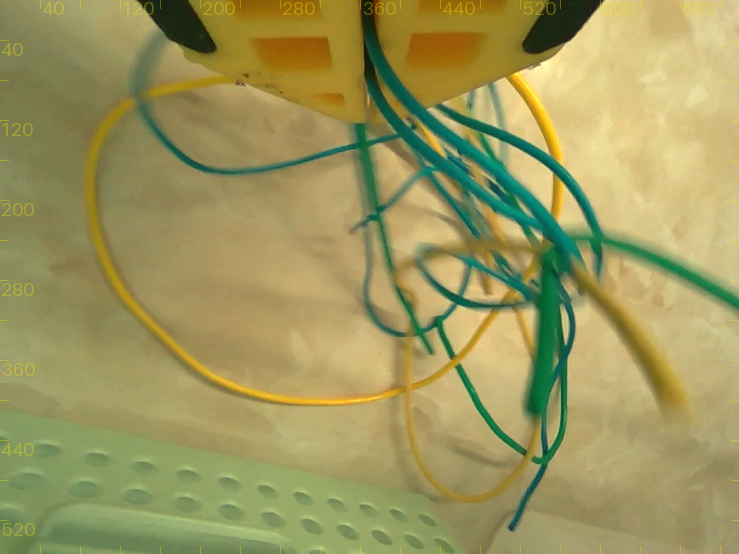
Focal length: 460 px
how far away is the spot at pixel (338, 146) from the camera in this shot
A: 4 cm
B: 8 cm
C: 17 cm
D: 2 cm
C
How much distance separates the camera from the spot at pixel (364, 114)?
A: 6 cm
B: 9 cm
B
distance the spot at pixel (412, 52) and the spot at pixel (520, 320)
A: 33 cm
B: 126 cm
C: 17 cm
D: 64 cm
C
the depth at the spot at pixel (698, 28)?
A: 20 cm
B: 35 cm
A
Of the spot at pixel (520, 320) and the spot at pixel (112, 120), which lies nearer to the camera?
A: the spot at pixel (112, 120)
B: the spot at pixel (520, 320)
A
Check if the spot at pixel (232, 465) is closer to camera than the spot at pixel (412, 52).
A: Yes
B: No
B
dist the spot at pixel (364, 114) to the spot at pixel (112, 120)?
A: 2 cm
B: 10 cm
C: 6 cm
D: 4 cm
B
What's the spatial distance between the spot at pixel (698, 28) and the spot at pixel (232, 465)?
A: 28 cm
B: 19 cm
A
